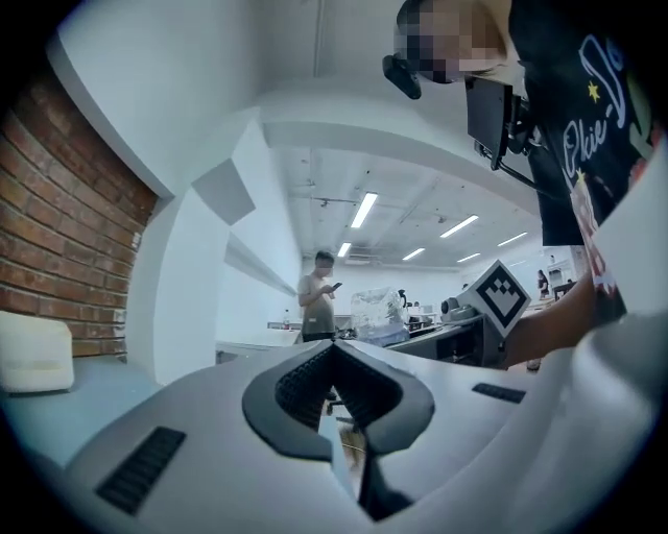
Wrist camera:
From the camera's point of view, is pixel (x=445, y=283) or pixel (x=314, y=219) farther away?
pixel (x=445, y=283)

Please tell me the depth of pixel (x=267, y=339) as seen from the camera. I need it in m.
1.04 m

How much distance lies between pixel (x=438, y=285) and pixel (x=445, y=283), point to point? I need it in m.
0.27 m

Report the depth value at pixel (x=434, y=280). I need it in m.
5.05 m

